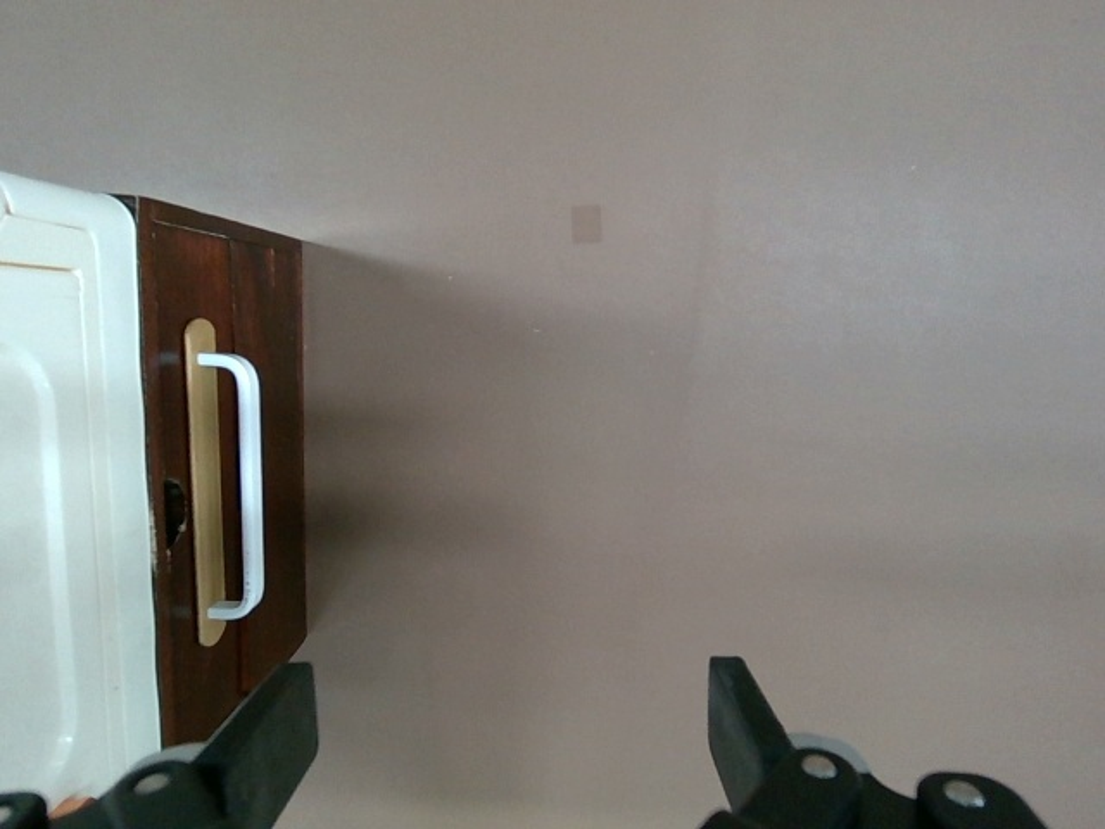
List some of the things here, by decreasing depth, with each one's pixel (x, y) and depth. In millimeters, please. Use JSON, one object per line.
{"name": "brown wooden cabinet", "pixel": [246, 280], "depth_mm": 453}
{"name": "white plastic tray", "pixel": [78, 688], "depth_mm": 323}

